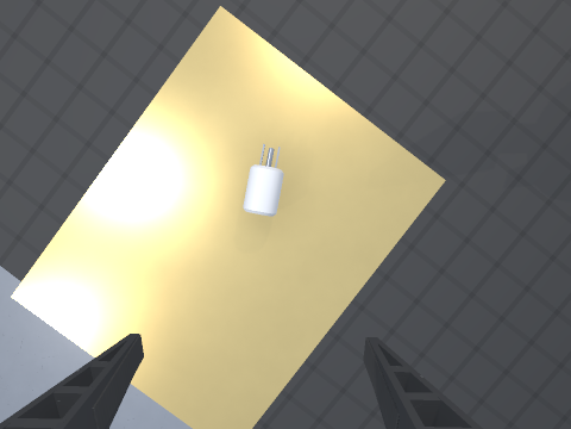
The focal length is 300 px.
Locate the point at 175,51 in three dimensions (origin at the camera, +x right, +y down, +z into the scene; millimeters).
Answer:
(-99, -144, 263)

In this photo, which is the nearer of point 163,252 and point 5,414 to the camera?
point 163,252

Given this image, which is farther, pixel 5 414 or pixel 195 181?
pixel 5 414

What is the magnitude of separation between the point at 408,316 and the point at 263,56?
27.0 cm

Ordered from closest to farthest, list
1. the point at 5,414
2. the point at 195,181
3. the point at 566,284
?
the point at 195,181 → the point at 566,284 → the point at 5,414

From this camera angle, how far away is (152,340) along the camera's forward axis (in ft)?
0.898

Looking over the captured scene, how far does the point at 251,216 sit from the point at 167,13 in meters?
0.194

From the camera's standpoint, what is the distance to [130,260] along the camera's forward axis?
0.269 m

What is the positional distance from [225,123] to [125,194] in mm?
111

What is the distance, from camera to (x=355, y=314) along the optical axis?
11.19 inches

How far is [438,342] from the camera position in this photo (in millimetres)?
290

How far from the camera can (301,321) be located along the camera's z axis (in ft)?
0.922

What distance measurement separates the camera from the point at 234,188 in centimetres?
27.1

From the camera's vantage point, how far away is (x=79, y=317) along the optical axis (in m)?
0.268

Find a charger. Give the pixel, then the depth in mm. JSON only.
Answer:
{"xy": [264, 186], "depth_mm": 239}

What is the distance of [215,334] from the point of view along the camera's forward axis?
0.908 ft

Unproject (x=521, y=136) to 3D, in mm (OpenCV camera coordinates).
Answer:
(210, -70, 285)

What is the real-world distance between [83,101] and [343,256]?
10.73 inches
